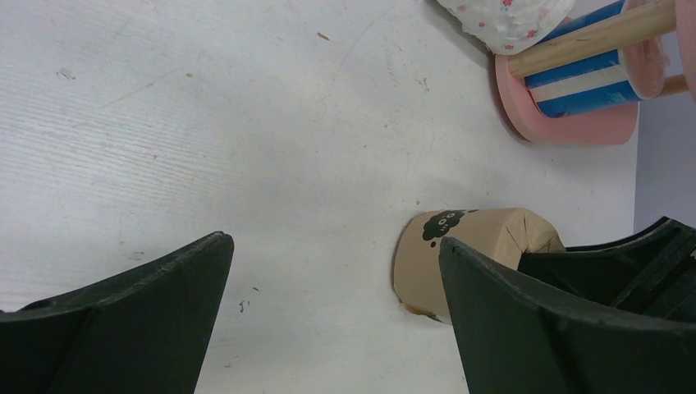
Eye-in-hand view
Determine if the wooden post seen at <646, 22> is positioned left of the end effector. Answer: no
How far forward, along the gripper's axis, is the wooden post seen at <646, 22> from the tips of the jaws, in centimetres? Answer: around 24.0 cm
